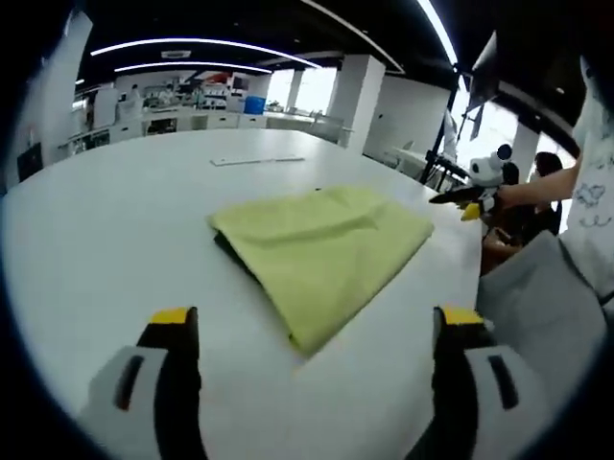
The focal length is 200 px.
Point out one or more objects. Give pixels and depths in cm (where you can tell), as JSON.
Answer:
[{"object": "table", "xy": [115, 230]}, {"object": "yellow garment", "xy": [321, 244], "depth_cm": 26.6}]

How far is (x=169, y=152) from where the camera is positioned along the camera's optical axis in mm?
478

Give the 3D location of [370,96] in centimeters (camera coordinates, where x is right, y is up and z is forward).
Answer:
(129.5, 296.4, 385.5)

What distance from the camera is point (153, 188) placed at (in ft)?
0.97

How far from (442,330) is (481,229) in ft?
2.19

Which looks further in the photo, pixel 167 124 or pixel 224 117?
pixel 167 124

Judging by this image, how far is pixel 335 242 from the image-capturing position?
0.907 ft

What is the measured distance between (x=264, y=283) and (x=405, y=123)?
17.542ft

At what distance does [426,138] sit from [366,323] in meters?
5.16

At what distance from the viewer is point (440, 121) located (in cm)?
366.2

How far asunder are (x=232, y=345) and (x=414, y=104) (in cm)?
551.5

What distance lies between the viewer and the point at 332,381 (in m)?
0.12

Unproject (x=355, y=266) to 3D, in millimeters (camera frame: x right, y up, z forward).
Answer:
(50, -52, 243)

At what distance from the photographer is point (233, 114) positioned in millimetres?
2020

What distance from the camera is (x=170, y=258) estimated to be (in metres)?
0.18

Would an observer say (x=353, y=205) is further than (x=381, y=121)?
No

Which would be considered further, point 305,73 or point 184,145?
point 305,73

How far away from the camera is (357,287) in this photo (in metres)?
0.21
